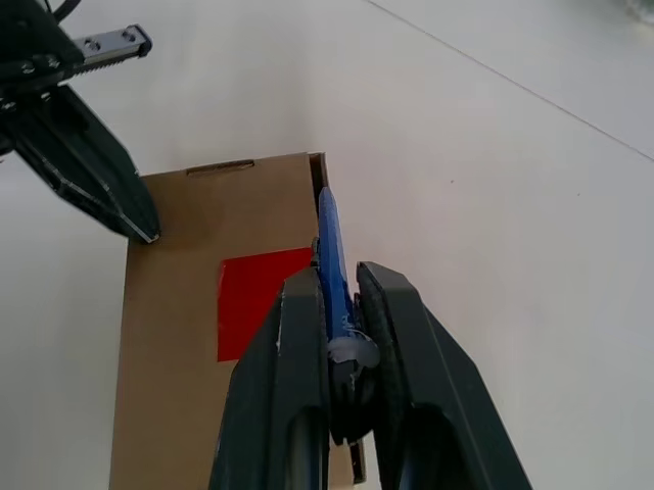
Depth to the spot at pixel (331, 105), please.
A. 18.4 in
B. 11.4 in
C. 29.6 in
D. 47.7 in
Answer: B
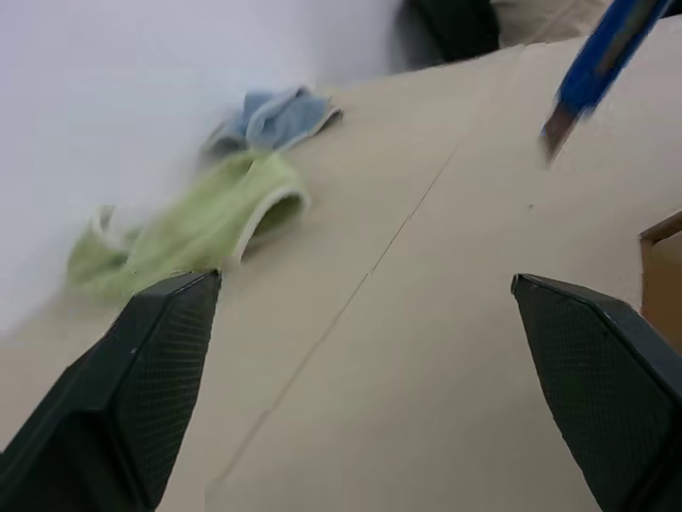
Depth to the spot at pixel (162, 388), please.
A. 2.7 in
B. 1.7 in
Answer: A
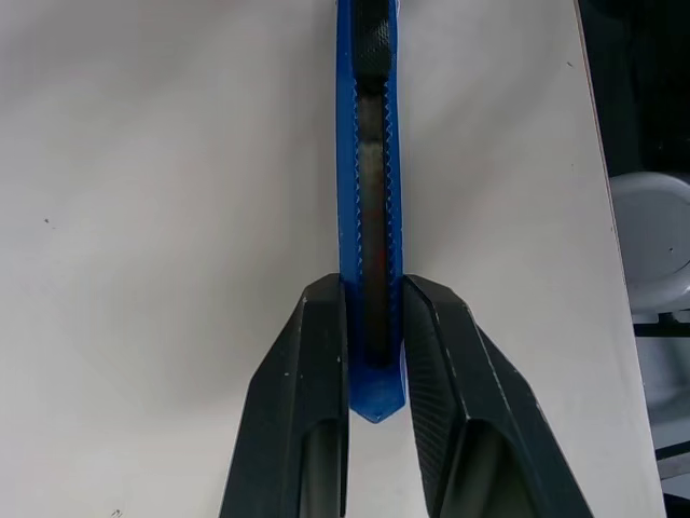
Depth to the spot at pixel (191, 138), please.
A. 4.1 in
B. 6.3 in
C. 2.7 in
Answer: A
